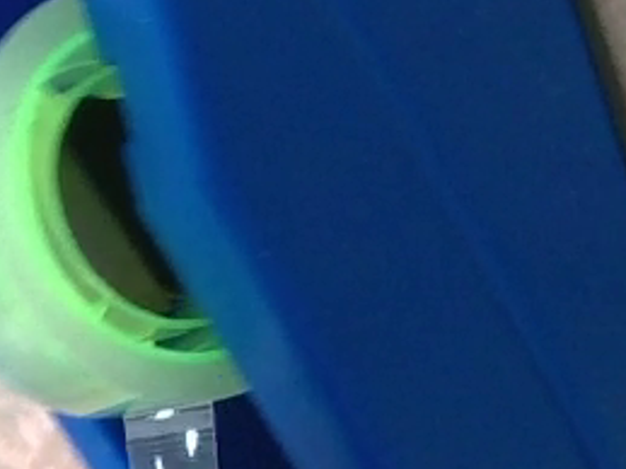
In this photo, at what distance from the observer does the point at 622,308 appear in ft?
0.36

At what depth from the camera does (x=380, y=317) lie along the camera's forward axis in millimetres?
90

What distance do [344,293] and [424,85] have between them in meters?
0.03

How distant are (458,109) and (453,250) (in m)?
0.01

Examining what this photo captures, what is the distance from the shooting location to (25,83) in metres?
0.09

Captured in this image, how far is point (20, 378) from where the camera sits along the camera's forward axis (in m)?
0.09

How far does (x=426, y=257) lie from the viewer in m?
0.10

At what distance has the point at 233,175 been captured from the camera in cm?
8.5

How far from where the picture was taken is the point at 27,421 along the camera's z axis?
25.9cm

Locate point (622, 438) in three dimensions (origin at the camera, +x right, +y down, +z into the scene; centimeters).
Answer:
(3.3, 2.2, 10.4)

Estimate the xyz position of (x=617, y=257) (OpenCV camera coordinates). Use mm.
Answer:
(35, 3, 113)

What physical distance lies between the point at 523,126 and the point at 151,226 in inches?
1.73

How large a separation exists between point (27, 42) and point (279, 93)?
24 mm

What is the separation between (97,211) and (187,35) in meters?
0.02

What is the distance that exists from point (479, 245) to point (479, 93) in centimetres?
1.7

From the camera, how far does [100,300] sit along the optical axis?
0.291 ft

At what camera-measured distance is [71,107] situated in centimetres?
9.2

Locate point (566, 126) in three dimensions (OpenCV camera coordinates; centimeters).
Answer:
(2.9, -1.2, 11.4)
